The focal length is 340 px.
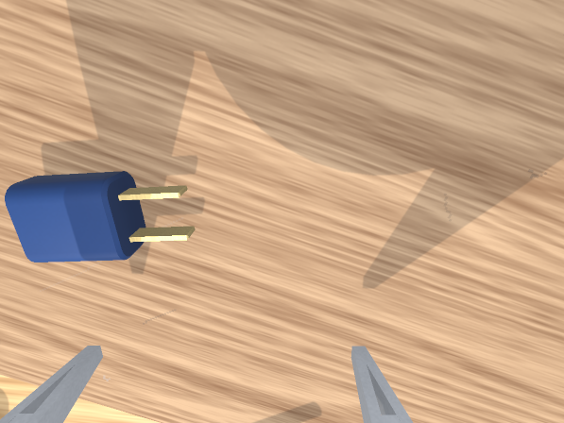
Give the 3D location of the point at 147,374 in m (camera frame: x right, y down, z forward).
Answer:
(-0.052, 0.063, 0.133)

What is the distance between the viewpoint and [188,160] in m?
0.099

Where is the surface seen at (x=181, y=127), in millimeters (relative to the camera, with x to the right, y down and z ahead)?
(-28, -24, 95)

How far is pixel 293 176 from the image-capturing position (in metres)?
0.098

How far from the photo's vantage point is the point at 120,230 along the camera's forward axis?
3.69 inches

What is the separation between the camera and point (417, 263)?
0.105 meters

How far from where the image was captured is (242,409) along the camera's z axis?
0.136 metres

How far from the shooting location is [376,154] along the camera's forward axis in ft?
0.307

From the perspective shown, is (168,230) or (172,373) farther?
(172,373)

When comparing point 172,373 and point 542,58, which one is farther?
point 172,373

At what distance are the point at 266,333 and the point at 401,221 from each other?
0.200 feet

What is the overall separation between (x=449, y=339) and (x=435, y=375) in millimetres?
17

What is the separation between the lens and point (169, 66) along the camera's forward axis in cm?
9.0

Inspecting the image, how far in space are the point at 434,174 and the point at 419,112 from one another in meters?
0.018

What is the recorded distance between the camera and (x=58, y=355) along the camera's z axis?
13.3 centimetres
